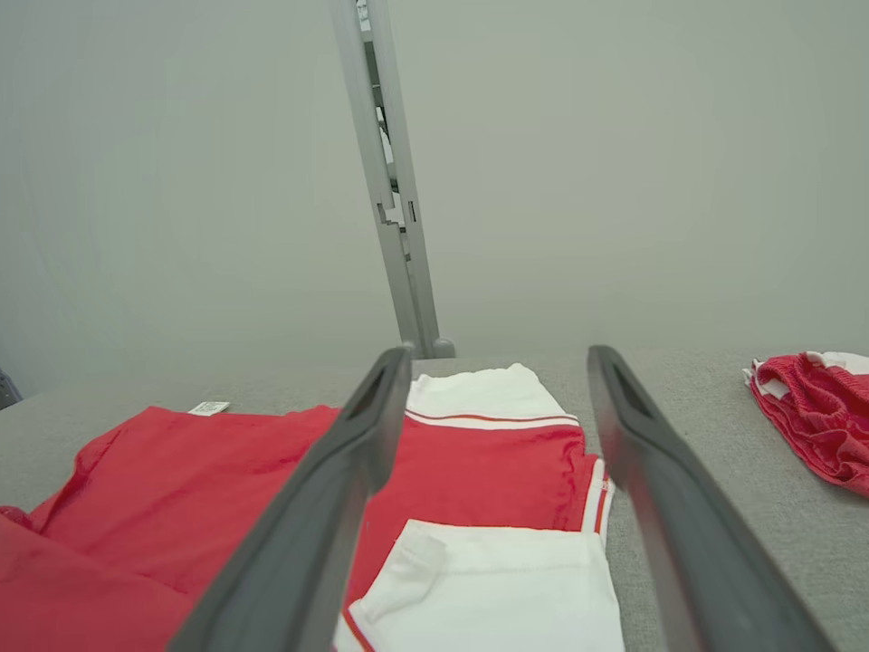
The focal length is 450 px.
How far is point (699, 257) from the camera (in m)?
0.754
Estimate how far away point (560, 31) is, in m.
0.640
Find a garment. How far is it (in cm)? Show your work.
Location: (480, 587)
Opposite edges: (371, 586), (612, 586)
Size in pixels = 612 - 371 = 241 px
Physical size ≈ 12.6 cm
Depth = focal length × physical size / size in pixels = 450 × 12.6 / 241 = 23.5 cm
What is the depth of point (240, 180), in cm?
77.2
